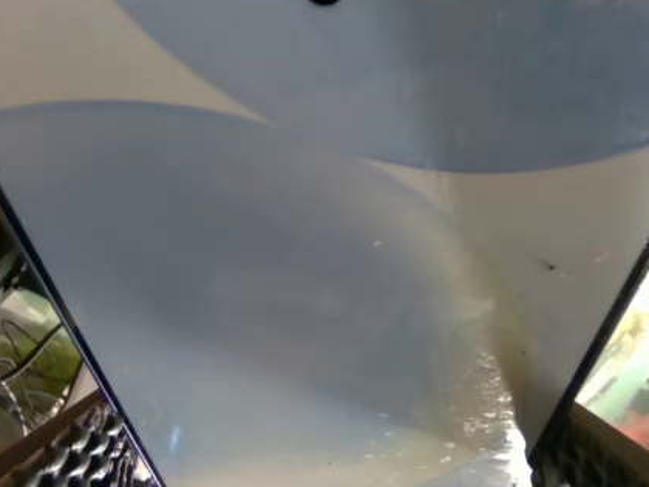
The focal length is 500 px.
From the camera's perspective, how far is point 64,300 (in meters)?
0.072

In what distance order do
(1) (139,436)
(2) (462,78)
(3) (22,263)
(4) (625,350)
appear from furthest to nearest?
(4) (625,350), (3) (22,263), (1) (139,436), (2) (462,78)

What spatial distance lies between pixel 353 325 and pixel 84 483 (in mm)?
48

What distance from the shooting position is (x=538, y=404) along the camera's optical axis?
0.080 metres

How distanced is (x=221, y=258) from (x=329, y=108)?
0.98 inches

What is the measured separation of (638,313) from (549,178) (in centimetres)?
124.0

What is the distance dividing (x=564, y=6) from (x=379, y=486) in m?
0.088

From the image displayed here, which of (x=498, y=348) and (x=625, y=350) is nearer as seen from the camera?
(x=498, y=348)

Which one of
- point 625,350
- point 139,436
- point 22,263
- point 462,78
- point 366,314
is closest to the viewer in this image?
point 462,78

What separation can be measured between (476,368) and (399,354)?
12mm

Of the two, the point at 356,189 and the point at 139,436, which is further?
the point at 139,436

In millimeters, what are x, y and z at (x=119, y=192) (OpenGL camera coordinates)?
(-24, 6, -60)

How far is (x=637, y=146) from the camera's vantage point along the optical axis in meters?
0.052

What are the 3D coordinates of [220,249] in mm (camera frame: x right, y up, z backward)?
(-13, -1, -64)

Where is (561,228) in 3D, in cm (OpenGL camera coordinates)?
(2.8, 0.2, -5.9)

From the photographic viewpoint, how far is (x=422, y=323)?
0.070 meters

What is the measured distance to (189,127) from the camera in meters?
0.055

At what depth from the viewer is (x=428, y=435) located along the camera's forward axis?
8.7cm

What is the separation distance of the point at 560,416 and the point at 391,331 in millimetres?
34

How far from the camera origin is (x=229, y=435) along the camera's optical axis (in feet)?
0.295

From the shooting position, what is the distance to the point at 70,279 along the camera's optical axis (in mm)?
69

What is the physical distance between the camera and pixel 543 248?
0.061m

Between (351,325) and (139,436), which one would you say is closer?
(351,325)
